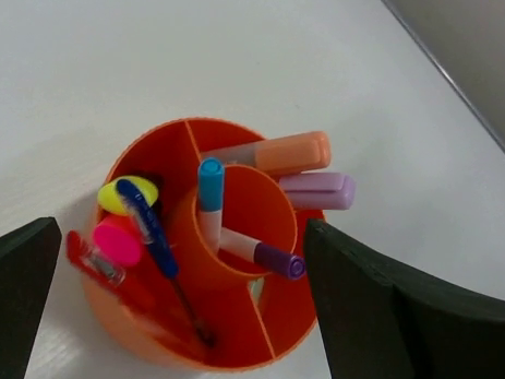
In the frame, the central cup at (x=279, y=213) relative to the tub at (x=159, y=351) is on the right.
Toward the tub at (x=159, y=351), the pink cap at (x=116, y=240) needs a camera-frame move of 0.8 inches right, 2.1 inches down and 0.2 inches forward.
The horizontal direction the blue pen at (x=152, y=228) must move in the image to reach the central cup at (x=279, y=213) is right.
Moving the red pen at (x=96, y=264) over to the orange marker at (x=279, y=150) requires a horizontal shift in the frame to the right.
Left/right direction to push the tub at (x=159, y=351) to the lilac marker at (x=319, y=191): right.
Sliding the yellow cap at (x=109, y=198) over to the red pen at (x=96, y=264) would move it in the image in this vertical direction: down.
